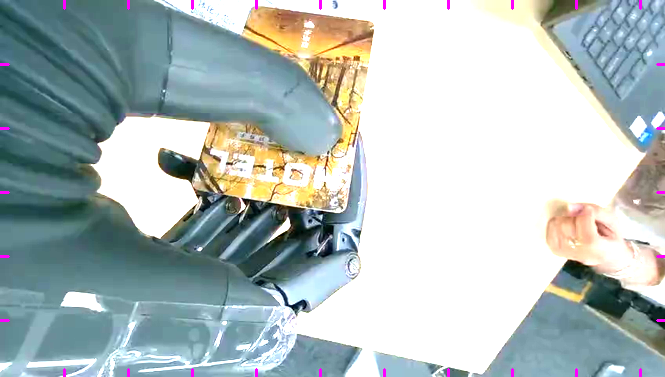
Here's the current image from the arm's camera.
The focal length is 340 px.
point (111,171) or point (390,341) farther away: point (390,341)
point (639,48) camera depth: 35.2 cm
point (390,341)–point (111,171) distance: 32.9 cm
